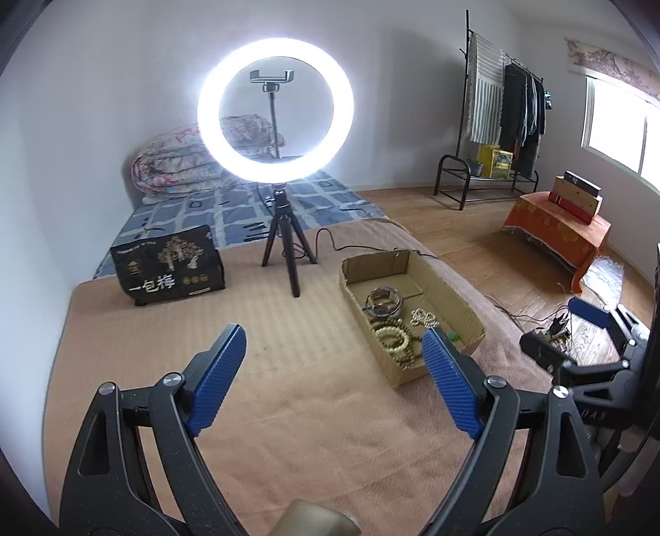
Question: Depth reading at the spot at pixel (x=409, y=111)? (Unit: mm) Reply in plain English.
Answer: Close to 1730 millimeters.

Question: From where the camera sits, does the spot at pixel (x=466, y=261) lie nearer than the spot at pixel (x=192, y=393)? Reply YES or NO.
Answer: NO

Question: I'd like to know the distance between the spot at pixel (x=158, y=362) and the spot at pixel (x=409, y=111). (Unit: mm) Reply in plain English.
Answer: Around 2171 millimeters, point to point.

